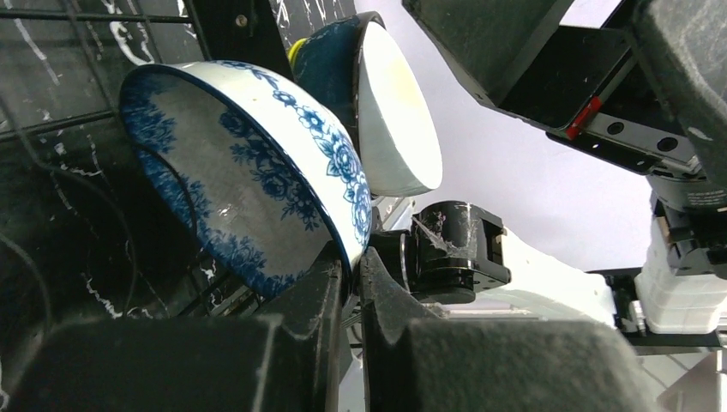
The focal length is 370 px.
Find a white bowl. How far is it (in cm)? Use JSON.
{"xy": [399, 152], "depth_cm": 20.8}
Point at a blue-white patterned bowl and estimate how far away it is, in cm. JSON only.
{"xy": [236, 133], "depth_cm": 16.8}
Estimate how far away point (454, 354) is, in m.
0.032
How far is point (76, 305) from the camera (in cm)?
14.9
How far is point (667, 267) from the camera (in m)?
0.286
